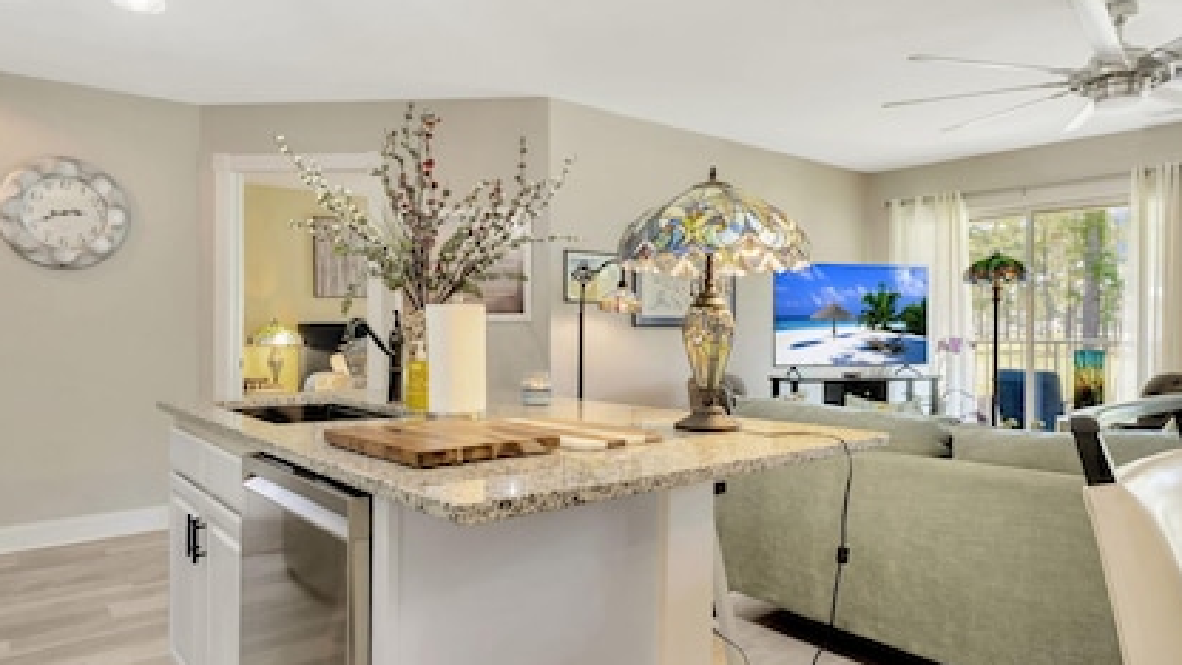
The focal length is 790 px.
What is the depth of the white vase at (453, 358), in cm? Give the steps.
Edges: (456, 302), (458, 414)
Actual span ≈ 28.3 cm
Span in pixels = √((458 − 456)² + (414 − 302)²) = 112 px
Distance = focal length × actual span ÷ span in pixels = 790 × 28.3 ÷ 112 = 199.6 cm
